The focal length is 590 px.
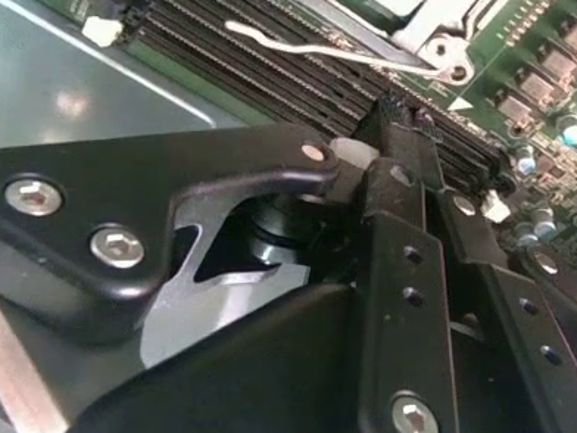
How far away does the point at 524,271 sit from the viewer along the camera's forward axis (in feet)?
0.36

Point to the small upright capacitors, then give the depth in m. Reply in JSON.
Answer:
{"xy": [574, 128], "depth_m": 0.188}

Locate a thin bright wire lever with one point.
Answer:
[330, 50]

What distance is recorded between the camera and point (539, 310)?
0.09 meters

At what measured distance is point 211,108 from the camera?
216 millimetres

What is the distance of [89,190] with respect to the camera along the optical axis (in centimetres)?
7.9

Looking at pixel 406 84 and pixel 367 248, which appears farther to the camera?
pixel 406 84

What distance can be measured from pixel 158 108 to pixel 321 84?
0.06 m

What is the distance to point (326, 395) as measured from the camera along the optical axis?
7.1cm

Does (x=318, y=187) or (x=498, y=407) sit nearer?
(x=498, y=407)

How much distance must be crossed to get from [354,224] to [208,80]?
12.2cm

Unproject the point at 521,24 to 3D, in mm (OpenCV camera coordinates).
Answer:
(75, -61, 176)

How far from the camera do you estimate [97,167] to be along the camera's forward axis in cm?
8.3

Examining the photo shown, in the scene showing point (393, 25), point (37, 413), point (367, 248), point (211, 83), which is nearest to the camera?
point (37, 413)

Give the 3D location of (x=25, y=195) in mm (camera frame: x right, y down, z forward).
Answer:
(-31, -3, 74)

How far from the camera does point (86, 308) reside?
0.07 m

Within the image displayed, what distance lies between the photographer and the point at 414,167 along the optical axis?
5.01 inches

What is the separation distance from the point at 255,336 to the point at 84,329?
0.065 ft
